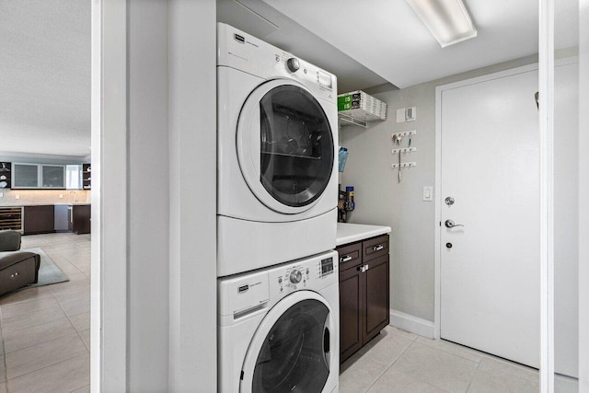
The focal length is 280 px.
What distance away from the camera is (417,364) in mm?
2107

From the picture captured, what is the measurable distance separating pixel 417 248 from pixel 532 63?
1.67m

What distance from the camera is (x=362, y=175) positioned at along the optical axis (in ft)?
9.71

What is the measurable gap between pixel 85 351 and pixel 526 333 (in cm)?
335

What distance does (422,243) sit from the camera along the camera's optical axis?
258 centimetres

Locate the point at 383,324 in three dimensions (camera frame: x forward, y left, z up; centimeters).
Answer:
(241, -76, -109)

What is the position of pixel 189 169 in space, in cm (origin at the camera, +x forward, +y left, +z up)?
(104, 39, 10)

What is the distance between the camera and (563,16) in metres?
0.39

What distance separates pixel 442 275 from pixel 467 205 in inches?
25.3

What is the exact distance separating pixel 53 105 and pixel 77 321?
9.63ft

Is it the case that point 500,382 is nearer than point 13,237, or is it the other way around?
point 500,382

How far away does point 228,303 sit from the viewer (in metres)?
1.13

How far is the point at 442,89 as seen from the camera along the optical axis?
97.4 inches

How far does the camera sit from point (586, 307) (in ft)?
1.09

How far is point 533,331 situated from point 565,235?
2.36m

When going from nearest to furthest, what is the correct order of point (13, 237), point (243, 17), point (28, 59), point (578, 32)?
1. point (578, 32)
2. point (243, 17)
3. point (28, 59)
4. point (13, 237)

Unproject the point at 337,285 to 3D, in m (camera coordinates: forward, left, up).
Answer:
(1.65, -0.25, -0.52)

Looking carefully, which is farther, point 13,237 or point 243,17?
point 13,237

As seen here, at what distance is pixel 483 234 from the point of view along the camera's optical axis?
227cm

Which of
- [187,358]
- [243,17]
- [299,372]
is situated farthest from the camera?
[243,17]

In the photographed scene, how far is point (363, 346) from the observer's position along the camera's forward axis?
215 centimetres

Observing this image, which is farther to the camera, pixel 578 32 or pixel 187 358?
pixel 187 358

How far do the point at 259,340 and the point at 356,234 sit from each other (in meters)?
1.11
